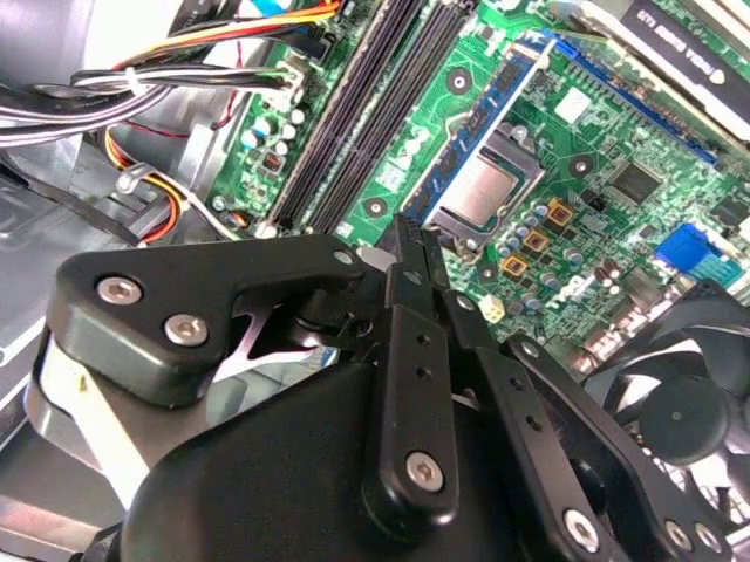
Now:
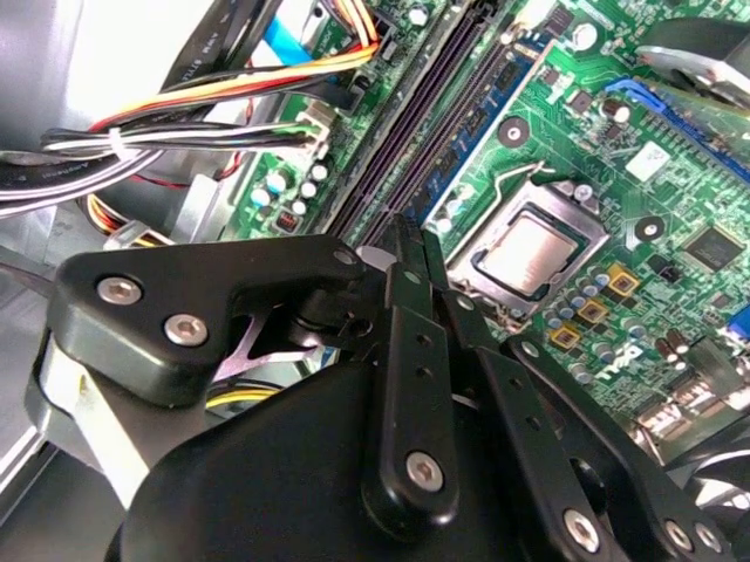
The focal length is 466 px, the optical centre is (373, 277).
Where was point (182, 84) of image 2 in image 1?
[184, 30]
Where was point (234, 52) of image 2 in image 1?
[224, 5]
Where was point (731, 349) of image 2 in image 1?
[661, 278]
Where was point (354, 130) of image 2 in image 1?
[326, 82]
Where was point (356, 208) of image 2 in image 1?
[330, 149]
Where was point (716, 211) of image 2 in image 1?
[634, 149]
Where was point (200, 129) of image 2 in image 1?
[199, 68]
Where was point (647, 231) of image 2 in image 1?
[578, 168]
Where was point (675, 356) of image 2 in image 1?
[610, 281]
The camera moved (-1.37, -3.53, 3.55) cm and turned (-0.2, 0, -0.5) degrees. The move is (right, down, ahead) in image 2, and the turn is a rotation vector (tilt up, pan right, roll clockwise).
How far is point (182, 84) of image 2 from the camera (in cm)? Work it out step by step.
In image 1: (184, 30)
Lens distortion: small
With the camera's turn undone = (184, 30) rotated by (0.2, 0, 0.5) degrees = (186, 26)
Parallax in y = 26 - 84 = -58 px
Pixels from centre = 26 - 277 = -251 px
Depth = (focal length * move down - pixels from centre * move ahead) / parallax = (466 * (-3.53) - (-251) * 3.55) / (-58) = (-1644.98 - (-891.05)) / (-58) = -753.93 / (-58) = 13.0 cm
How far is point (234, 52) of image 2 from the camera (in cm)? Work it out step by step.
In image 1: (224, 5)
Lens distortion: small
With the camera's turn undone = (224, 5) rotated by (0.2, 0, 0.5) degrees = (226, 2)
Parallax in y = 2 - 52 = -50 px
Pixels from centre = 2 - 277 = -275 px
Depth = (focal length * move down - pixels from centre * move ahead) / parallax = (466 * (-3.53) - (-275) * 3.55) / (-50) = (-1644.98 - (-976.25)) / (-50) = -668.73 / (-50) = 13.4 cm
